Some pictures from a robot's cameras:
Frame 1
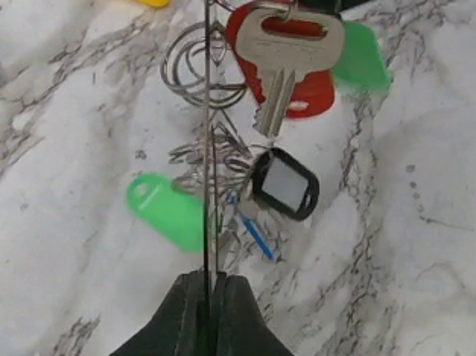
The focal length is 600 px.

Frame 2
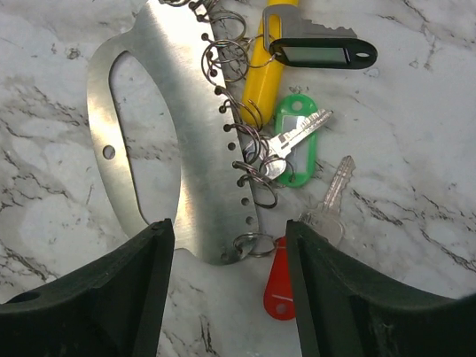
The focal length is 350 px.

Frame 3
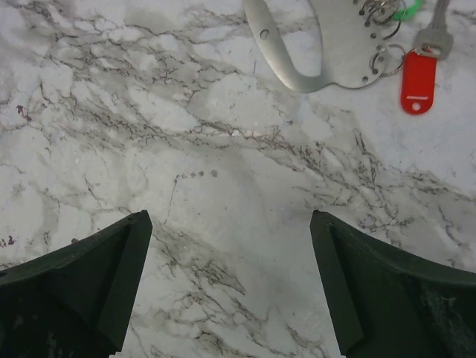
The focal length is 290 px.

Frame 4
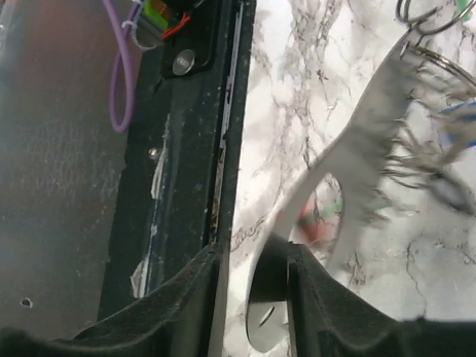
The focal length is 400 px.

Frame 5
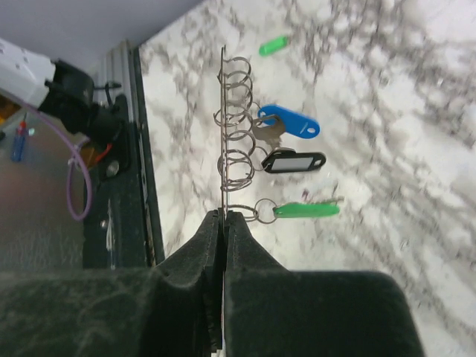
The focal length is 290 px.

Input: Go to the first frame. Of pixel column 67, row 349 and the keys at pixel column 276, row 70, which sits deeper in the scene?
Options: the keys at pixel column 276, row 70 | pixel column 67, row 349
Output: pixel column 67, row 349
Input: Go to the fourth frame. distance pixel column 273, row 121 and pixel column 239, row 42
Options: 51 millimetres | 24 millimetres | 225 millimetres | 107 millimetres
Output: 107 millimetres
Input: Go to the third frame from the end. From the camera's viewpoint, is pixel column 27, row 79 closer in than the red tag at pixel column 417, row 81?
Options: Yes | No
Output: No
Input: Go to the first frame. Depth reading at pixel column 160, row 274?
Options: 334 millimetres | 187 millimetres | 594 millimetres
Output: 334 millimetres
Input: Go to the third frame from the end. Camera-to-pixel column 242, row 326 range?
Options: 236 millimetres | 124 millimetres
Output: 236 millimetres
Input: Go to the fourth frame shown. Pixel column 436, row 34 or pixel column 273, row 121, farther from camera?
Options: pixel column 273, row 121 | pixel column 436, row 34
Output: pixel column 273, row 121
